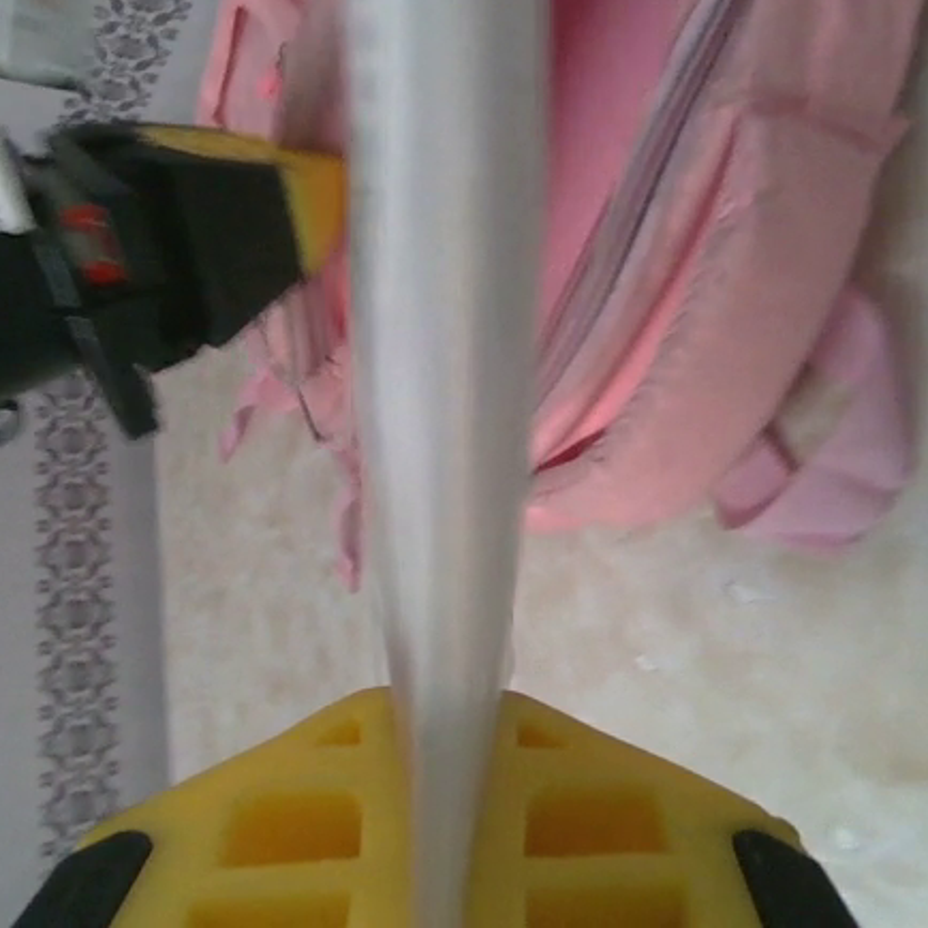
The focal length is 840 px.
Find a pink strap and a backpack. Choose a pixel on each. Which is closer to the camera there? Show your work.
Pink strap: at (815, 505), depth ≈ 24.7 cm
Backpack: at (734, 39), depth ≈ 21.0 cm
Depths: 21.0 < 24.7
Closer to the camera: backpack
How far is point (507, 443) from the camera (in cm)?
8.0
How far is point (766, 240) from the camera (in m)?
0.209
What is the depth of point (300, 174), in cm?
24.7
